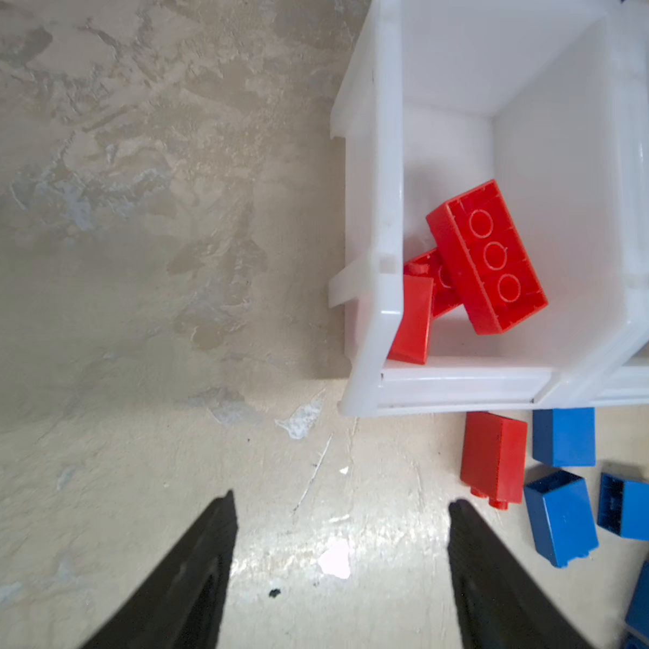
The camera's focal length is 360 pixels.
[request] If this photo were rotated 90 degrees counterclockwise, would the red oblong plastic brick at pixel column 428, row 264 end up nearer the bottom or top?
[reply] top
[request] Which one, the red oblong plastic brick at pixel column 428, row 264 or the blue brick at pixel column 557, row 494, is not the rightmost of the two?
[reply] the red oblong plastic brick
